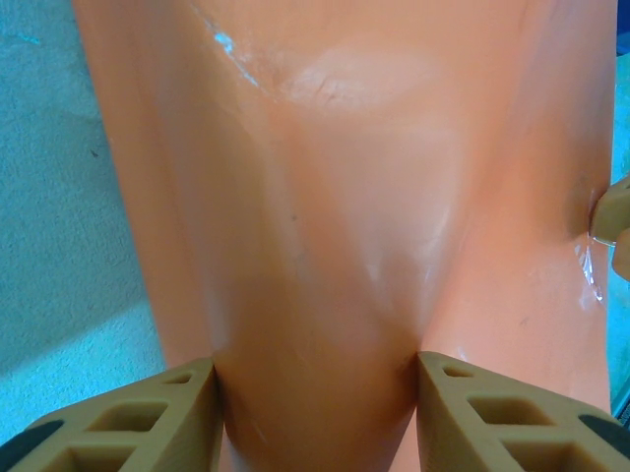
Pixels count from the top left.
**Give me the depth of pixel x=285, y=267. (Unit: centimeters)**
about 6.5 cm

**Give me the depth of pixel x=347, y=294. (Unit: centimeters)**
about 7.0 cm

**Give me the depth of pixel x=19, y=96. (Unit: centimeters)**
about 9.3 cm

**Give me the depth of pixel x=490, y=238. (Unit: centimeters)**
about 10.2 cm

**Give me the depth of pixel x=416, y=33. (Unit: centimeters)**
about 7.6 cm

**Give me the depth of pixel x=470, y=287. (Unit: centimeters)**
about 9.9 cm

